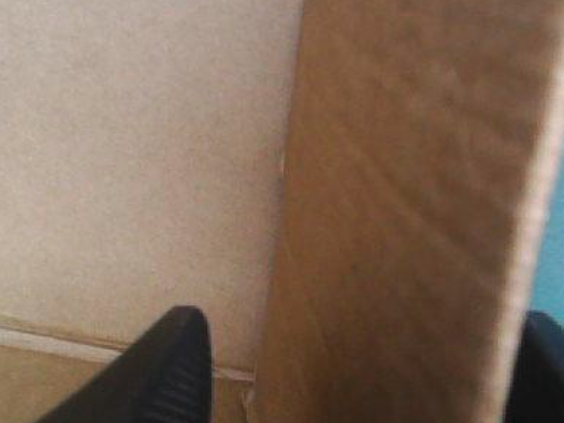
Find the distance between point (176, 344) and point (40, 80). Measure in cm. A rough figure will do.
approximately 10 cm
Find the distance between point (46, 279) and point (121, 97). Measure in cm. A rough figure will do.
approximately 5 cm
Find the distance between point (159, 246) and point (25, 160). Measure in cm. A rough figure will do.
approximately 4 cm
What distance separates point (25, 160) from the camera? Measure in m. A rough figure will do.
approximately 0.19 m
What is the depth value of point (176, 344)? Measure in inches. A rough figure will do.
approximately 4 in
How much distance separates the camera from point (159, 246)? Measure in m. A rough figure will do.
approximately 0.19 m
